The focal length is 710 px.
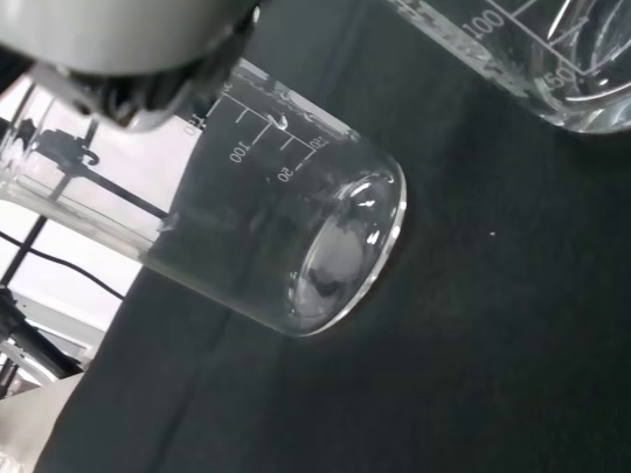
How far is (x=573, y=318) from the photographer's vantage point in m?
0.125

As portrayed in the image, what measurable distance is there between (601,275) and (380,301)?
0.069 metres

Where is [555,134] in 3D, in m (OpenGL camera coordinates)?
(0.052, 0.022, -0.156)

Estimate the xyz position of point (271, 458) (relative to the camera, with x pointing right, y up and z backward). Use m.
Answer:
(-0.012, -0.060, -0.194)

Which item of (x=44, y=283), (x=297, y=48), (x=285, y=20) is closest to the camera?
(x=297, y=48)

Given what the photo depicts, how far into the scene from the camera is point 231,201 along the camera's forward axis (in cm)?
19.3

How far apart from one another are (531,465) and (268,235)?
0.342 feet

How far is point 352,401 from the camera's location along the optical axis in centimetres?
17.3

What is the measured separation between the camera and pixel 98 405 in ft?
1.315

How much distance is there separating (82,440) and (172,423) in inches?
5.45

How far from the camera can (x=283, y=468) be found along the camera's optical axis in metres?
0.186

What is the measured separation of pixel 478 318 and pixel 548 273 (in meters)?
0.018

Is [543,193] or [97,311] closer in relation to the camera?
[543,193]

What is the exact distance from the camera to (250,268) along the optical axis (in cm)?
20.2

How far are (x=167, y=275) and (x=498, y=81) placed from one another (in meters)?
0.102

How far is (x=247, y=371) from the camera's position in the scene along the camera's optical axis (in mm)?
240

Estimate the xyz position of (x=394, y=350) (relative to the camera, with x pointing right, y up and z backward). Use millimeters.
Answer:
(19, -27, -168)

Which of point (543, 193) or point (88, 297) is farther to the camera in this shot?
point (88, 297)

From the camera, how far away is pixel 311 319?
20.8 cm

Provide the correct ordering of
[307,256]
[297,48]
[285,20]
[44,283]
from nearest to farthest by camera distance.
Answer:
[307,256] < [297,48] < [285,20] < [44,283]

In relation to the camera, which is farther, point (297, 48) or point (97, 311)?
point (97, 311)

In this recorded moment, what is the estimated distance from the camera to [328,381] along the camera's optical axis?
0.188m
